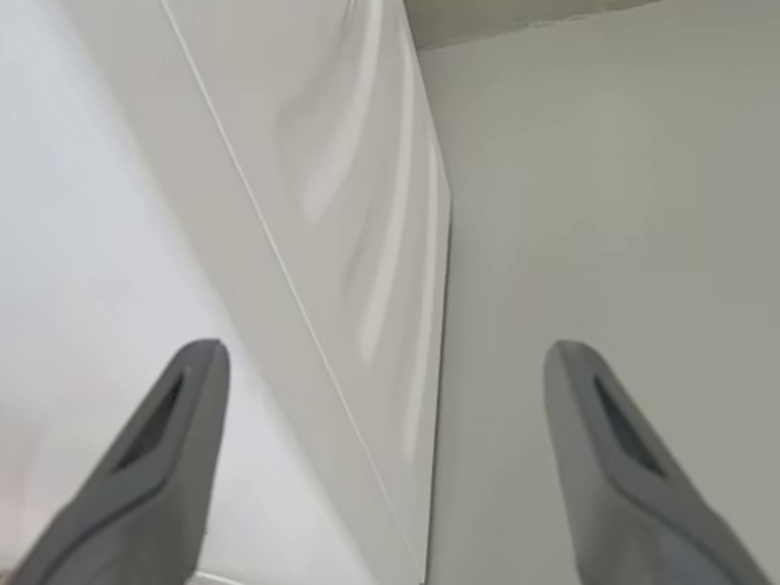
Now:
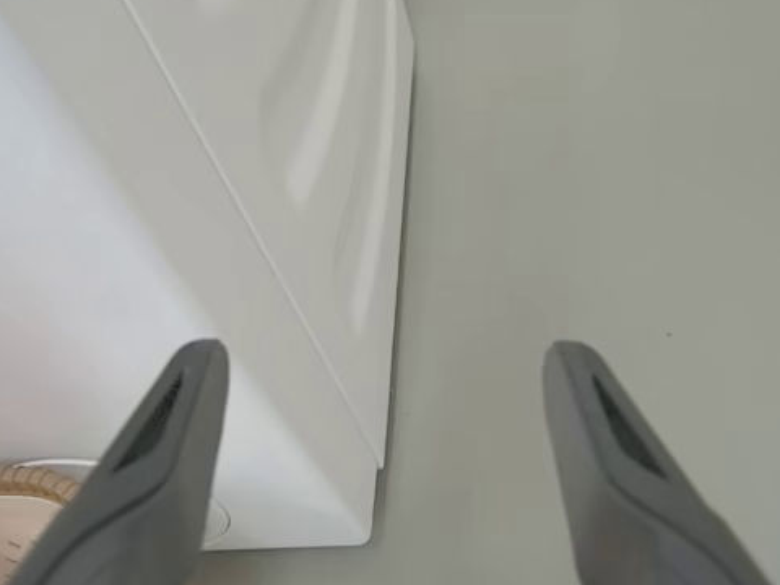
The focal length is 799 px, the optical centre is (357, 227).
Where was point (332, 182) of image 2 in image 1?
[389, 334]
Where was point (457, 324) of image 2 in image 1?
[490, 454]
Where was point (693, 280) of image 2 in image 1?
[699, 424]
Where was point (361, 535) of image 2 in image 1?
out of view
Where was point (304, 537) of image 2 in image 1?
out of view
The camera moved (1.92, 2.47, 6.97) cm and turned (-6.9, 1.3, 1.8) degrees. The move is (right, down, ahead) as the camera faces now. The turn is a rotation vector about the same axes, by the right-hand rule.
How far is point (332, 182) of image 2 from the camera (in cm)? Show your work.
In image 1: (389, 334)
Lens distortion: small
Without the rotation = (389, 334) rotated by (6.9, -1.3, -1.8) degrees = (372, 236)
Parallax in y = 236 - 182 = 54 px
Pixels from centre = 236 - 227 = 9 px
Depth = (focal length * move down - pixels from centre * move ahead) / parallax = (799 * 2.47 - 9 * 6.97) / 54 = (1973.53 - 62.73) / 54 = 1910.8 / 54 = 35.4 cm
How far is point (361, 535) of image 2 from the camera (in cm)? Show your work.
In image 1: out of view, so can't triangulate
Estimated depth ≈ 34.1 cm
